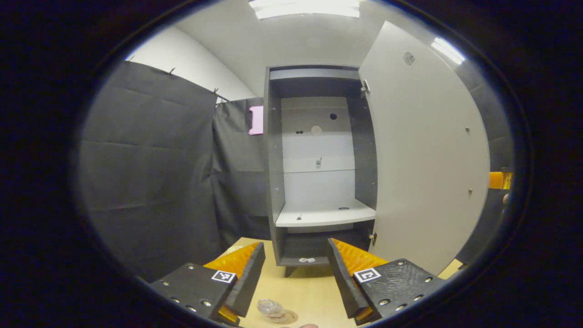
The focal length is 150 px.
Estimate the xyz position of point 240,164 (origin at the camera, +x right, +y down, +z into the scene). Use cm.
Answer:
(-41.2, -2.1, 114.4)

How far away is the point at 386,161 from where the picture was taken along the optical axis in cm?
39.2

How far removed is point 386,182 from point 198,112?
1434mm

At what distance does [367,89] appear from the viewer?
0.44 meters

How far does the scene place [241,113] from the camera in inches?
48.86

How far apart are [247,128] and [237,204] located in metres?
0.75

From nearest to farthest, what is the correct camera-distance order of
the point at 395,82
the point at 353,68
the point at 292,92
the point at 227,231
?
the point at 395,82
the point at 353,68
the point at 292,92
the point at 227,231

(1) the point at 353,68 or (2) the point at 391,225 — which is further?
(1) the point at 353,68

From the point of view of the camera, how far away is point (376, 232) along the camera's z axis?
1.332ft

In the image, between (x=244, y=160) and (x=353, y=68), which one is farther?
(x=244, y=160)

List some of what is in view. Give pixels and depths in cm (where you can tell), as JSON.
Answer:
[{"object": "round coaster", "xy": [291, 316]}, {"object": "dark cabinet", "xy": [273, 182], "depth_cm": 51.7}, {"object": "clear bottle", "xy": [270, 308]}]

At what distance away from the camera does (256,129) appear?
4.096 ft

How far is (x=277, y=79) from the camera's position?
492 mm

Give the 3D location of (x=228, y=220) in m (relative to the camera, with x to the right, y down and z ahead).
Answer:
(-0.541, 0.531, 1.108)

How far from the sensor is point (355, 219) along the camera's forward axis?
0.43 meters

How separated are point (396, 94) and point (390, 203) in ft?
1.18

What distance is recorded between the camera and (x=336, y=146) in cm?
72.6

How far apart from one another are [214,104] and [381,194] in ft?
5.26
